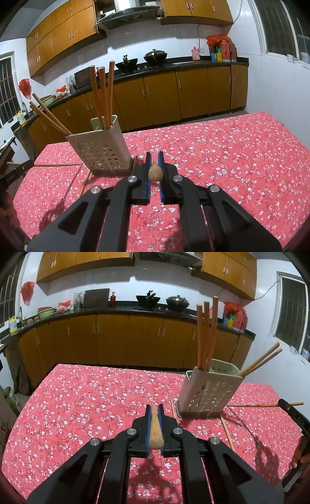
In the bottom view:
> Could you estimate how far the perforated cream utensil holder located at (210, 392) is from the camera, in cm?
23.7
> please estimate depth for the chopstick located at (155, 429)
I need it in cm.
7.9
> Is distance camera to the point at (179, 354) smaller than 62 cm? Return a boolean.
False
